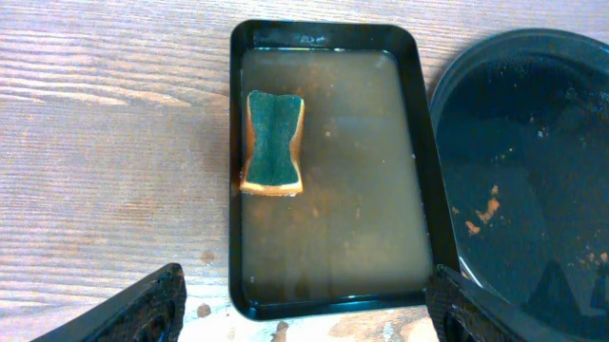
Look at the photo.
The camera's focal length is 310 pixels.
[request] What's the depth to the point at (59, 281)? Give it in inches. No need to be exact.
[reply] About 10 in.
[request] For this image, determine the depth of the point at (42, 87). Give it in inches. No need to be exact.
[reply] 12 in or so.
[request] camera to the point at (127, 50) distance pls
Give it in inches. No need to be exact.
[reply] That's 12 in.
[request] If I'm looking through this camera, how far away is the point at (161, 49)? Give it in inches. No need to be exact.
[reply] 13 in or so.
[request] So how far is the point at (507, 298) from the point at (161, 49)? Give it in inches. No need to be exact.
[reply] About 17 in apart.
